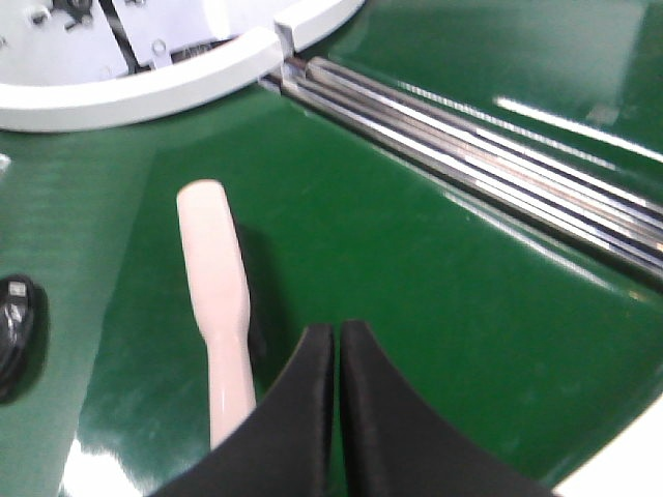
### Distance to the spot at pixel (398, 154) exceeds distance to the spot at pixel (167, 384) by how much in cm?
14.3

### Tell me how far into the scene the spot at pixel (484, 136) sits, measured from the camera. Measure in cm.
49.4

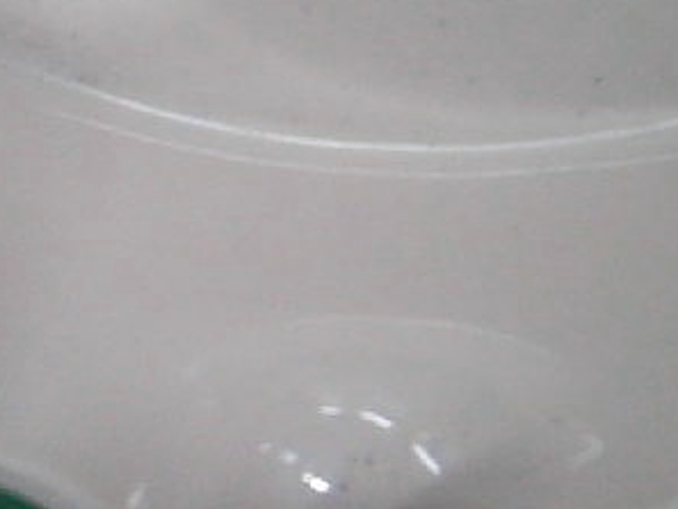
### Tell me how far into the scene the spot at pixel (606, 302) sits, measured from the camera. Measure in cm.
11.1

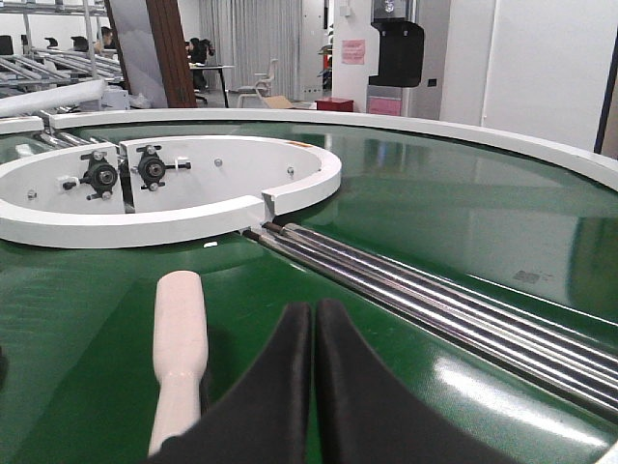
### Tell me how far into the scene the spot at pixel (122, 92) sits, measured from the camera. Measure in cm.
200.8

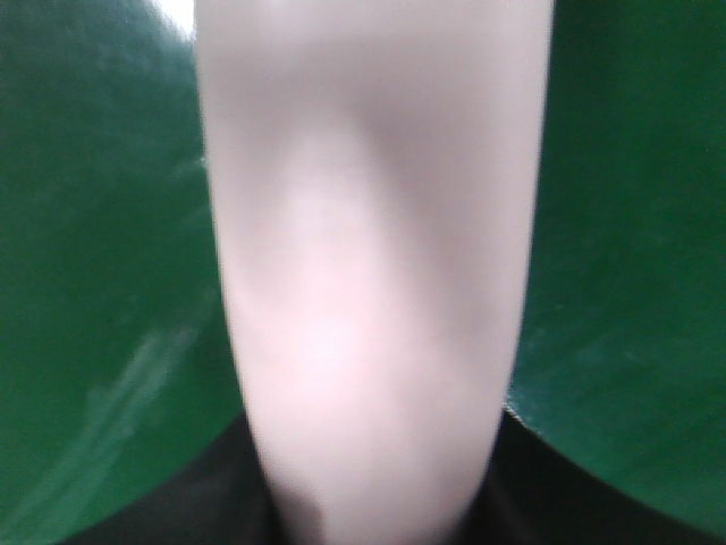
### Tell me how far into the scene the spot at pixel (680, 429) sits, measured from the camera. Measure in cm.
17.1

